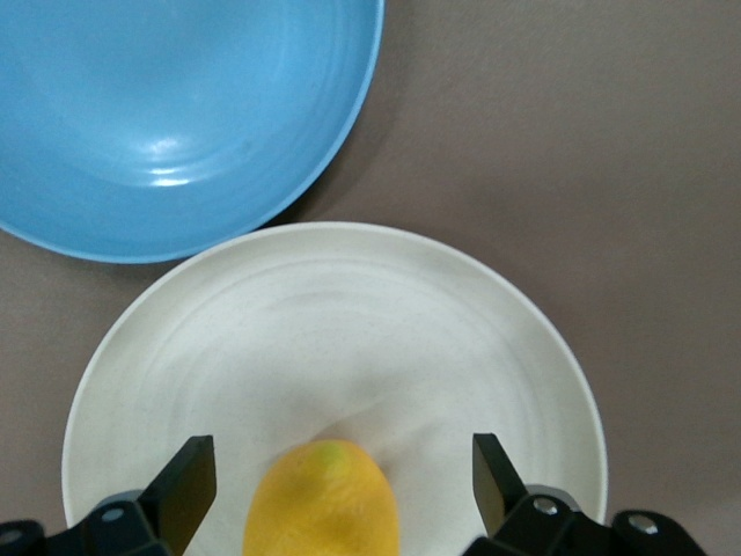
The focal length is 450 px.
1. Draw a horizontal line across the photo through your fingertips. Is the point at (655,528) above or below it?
below
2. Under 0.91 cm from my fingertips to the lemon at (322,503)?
nope
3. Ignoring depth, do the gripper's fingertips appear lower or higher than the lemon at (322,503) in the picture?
higher
